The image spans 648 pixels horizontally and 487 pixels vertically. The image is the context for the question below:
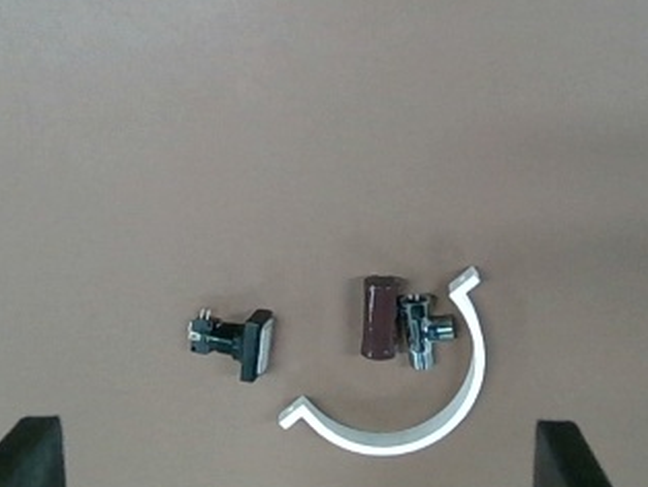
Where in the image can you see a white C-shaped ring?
(397, 444)

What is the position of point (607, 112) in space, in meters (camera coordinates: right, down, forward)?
(0.219, -0.101, 0.602)

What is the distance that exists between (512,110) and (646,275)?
0.563ft

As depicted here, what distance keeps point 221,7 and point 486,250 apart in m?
0.280

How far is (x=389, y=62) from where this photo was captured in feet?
1.975

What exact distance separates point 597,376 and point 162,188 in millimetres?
382

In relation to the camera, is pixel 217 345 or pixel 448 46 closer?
pixel 448 46

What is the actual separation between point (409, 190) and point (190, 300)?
0.648 feet

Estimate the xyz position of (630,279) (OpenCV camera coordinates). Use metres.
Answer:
(0.244, 0.028, 0.634)

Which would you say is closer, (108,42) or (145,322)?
(108,42)

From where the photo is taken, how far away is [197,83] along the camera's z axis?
0.614m

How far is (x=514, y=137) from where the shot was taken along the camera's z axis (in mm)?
611

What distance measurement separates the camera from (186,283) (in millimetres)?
656

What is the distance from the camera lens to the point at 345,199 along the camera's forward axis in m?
0.631

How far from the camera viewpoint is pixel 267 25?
1.969ft

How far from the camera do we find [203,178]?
63.3cm

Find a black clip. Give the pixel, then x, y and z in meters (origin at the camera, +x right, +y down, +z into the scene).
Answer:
[238, 337], at (-0.067, 0.073, 0.645)

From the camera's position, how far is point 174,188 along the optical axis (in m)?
0.637

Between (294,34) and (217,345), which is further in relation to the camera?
(217,345)
